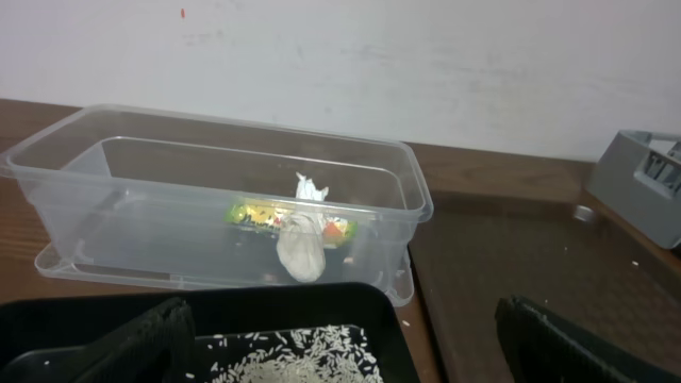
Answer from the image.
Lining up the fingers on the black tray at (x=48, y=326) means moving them 19 centimetres to the left and 11 centimetres down.
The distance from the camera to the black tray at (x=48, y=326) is 23 centimetres.
